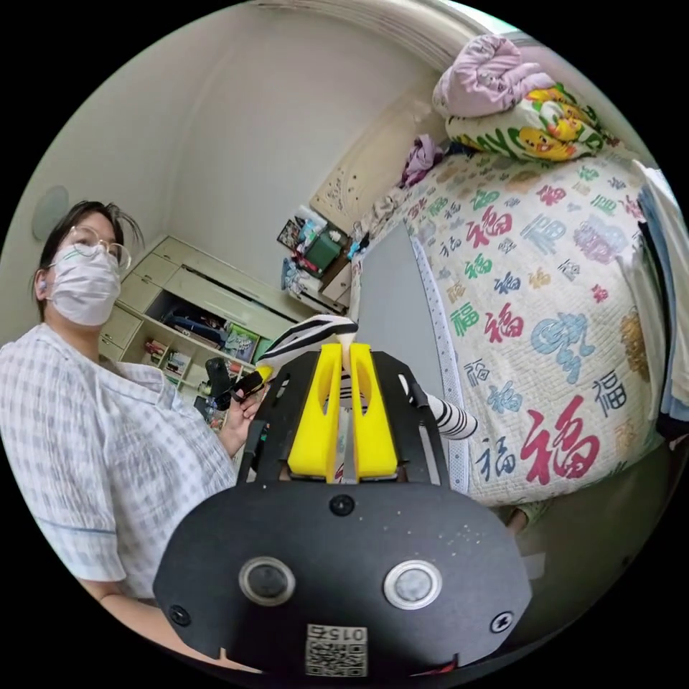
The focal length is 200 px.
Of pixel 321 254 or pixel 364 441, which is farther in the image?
pixel 321 254

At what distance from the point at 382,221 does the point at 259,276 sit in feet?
6.497

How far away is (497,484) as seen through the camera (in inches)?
12.11

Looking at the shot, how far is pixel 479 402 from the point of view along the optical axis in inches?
16.89

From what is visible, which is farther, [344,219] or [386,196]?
[344,219]

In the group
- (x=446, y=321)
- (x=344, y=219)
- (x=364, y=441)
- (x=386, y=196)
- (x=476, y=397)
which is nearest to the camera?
(x=364, y=441)

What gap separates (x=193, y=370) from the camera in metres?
2.252

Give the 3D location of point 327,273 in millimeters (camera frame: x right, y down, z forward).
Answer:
(-207, -841, 2129)

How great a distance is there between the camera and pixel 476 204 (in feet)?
2.120

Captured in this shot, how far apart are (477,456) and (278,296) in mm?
2910

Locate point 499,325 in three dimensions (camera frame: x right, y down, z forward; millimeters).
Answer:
(411, -65, 449)

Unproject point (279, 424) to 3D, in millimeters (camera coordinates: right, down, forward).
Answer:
(-25, 28, 71)

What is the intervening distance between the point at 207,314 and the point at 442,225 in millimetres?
2659

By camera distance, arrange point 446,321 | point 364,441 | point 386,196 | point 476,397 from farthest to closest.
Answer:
point 386,196 > point 446,321 > point 476,397 > point 364,441

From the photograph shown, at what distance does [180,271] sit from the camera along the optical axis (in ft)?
6.652

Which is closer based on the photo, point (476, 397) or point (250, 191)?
point (476, 397)

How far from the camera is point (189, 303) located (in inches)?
81.03

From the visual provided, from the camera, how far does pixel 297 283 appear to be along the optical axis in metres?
2.137

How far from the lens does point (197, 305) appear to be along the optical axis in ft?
6.811

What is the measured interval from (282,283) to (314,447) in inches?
97.84

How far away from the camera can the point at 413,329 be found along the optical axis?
0.721 m

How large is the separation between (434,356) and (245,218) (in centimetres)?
255.9

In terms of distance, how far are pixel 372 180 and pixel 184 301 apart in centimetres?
253.7
